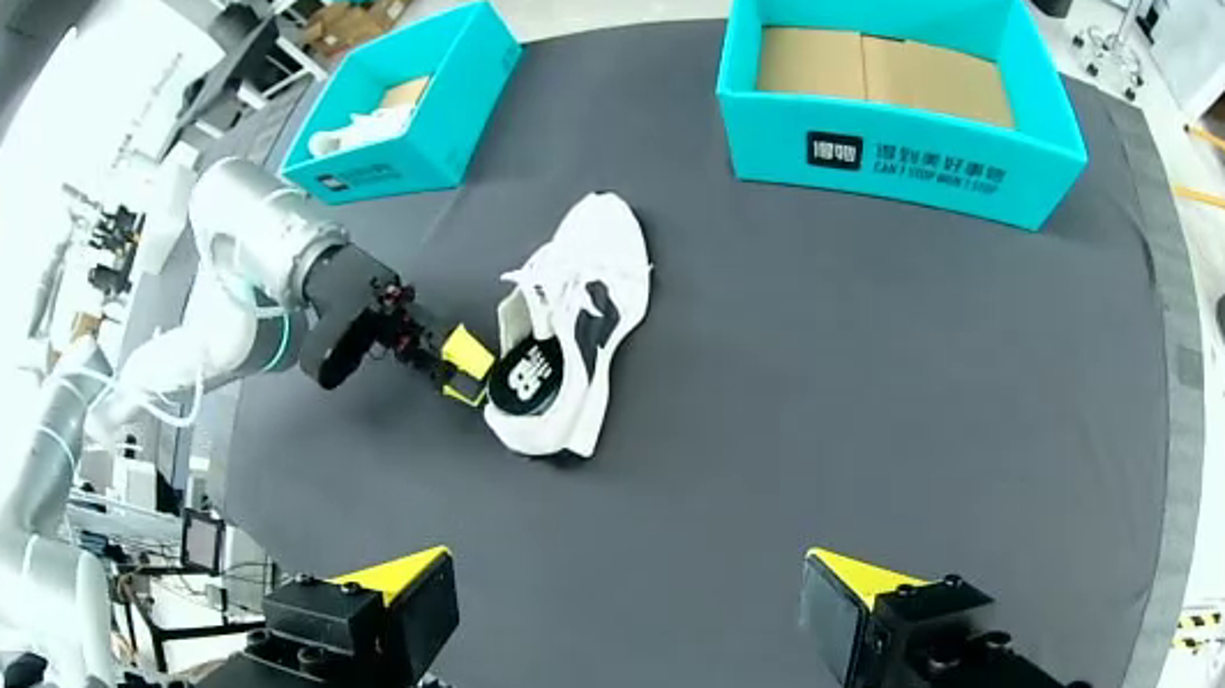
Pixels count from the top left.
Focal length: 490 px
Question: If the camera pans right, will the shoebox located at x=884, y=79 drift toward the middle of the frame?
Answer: yes

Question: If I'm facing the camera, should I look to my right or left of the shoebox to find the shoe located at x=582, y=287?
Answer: right

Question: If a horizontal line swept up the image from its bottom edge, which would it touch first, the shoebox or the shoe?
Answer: the shoe

